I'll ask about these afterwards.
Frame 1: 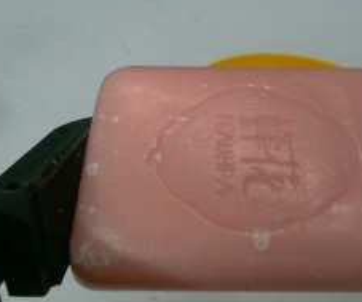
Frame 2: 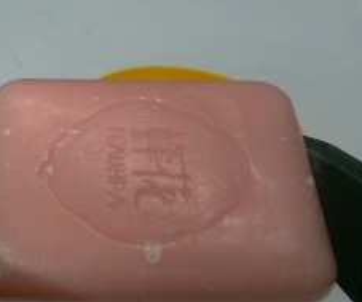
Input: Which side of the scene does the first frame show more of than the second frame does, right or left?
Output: left
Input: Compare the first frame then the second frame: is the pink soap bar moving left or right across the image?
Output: left
